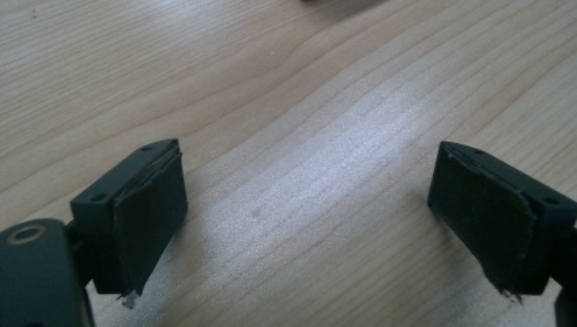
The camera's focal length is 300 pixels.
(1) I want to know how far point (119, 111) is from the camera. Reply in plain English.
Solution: Measured from the camera, point (119, 111) is 11.5 centimeters away.
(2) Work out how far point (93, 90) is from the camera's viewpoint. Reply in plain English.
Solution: The estimated depth of point (93, 90) from the camera is 11.9 centimeters.
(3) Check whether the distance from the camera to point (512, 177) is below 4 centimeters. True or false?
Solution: false
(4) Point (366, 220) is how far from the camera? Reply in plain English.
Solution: The camera is separated from point (366, 220) by 10.1 centimeters.
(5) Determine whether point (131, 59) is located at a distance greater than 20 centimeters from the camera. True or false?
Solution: false
